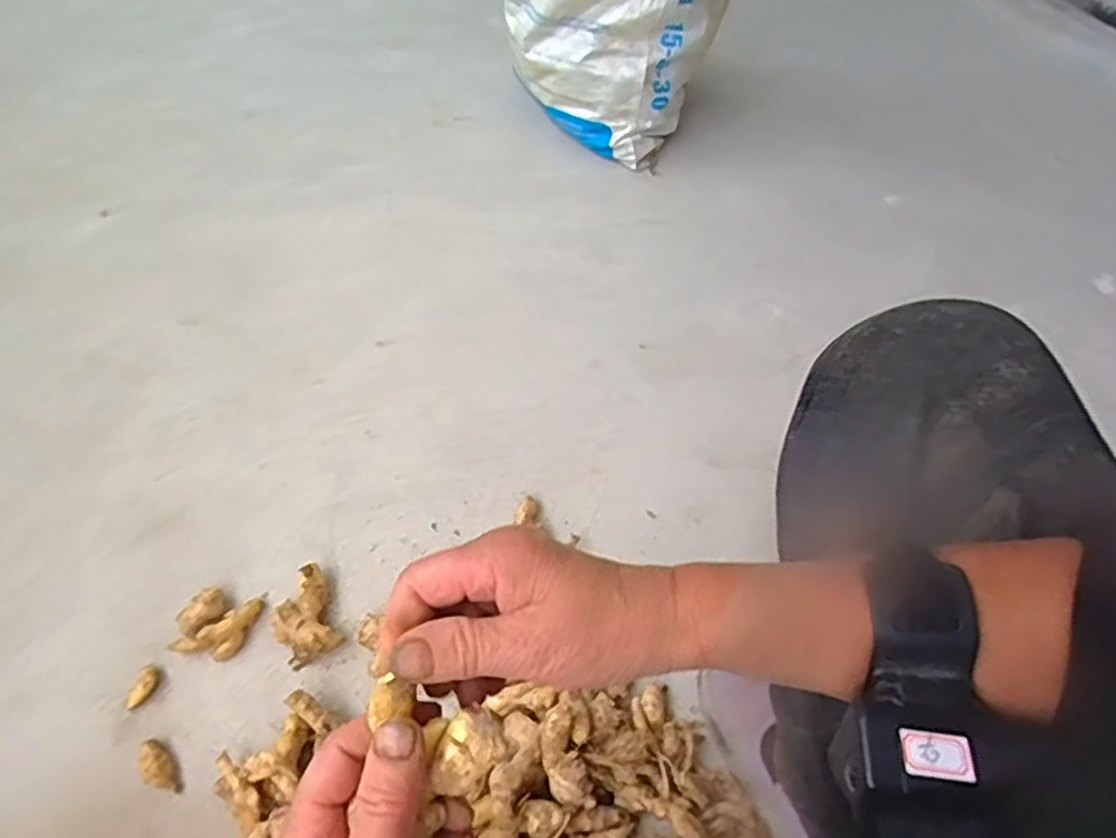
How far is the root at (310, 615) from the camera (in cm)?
64.0
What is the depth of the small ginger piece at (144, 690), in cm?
60.4
